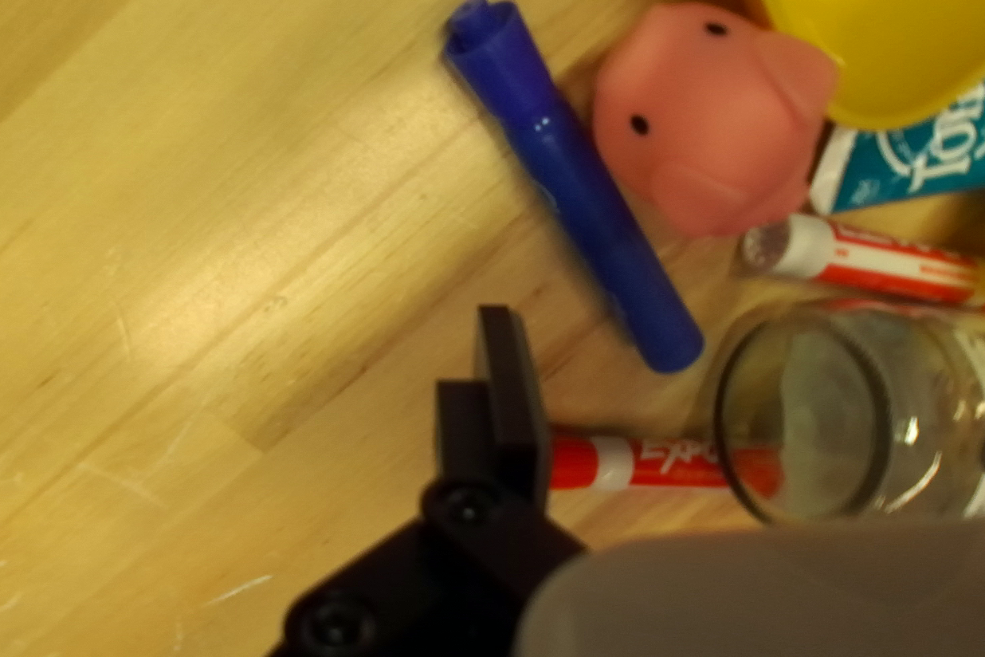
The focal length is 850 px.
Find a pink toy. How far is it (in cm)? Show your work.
Pixel: (716, 87)
Edge pixels: (596, 92), (814, 150)
Size in pixels = sqrt((814 - 596)^2 + (150 - 92)^2) = 226 px
Real size ≈ 4.3 cm
Distance = focal length * real size / size in pixels = 850 * 4.3 / 226 = 16.2 cm
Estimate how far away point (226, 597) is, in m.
0.26
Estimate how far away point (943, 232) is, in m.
0.27
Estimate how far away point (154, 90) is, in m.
0.18
